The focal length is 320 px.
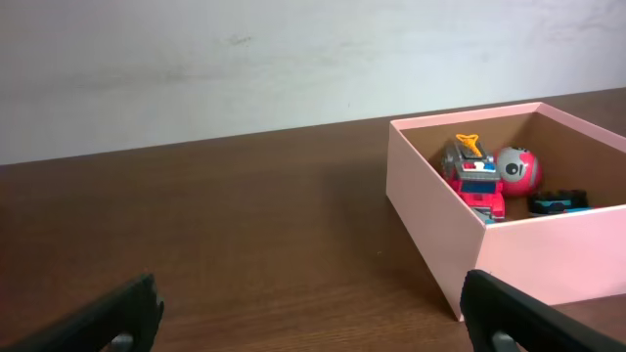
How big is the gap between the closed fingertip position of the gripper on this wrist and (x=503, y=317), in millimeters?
50

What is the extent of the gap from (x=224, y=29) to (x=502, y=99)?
0.559m

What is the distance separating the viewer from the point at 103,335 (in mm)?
70

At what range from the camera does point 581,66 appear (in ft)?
2.084

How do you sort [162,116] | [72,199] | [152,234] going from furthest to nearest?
[162,116]
[72,199]
[152,234]

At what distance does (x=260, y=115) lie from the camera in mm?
605

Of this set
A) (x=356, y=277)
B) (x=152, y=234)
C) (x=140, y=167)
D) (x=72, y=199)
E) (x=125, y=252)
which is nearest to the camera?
(x=356, y=277)

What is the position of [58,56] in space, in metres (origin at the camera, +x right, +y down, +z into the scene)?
(-0.417, -0.196, 0.513)

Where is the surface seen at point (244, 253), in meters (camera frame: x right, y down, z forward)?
(-0.076, 0.084, 0.346)

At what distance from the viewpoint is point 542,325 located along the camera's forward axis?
0.063 m

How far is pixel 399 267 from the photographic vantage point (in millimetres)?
313

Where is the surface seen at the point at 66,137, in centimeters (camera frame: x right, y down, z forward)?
(-45.8, -7.2, 58.1)

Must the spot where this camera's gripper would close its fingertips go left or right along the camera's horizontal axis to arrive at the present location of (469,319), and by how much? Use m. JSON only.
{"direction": "right", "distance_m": 0.046}

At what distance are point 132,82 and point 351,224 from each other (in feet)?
1.492

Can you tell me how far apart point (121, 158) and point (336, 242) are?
44.6 cm

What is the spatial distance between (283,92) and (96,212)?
1.159 feet

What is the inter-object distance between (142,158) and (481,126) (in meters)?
0.540

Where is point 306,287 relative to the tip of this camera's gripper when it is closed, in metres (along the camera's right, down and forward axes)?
(-0.006, 0.072, 0.206)

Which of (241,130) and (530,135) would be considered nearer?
(530,135)

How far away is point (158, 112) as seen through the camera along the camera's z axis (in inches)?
22.77

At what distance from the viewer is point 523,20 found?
0.573 meters

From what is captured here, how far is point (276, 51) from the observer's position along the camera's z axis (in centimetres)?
54.9

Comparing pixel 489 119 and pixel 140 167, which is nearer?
pixel 489 119

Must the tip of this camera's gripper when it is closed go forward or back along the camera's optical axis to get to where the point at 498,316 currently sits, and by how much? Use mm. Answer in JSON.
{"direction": "back", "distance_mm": 18}

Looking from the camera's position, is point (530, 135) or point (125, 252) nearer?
point (125, 252)

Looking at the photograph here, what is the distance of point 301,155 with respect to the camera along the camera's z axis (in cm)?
52.6

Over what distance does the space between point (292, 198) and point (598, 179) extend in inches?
13.17
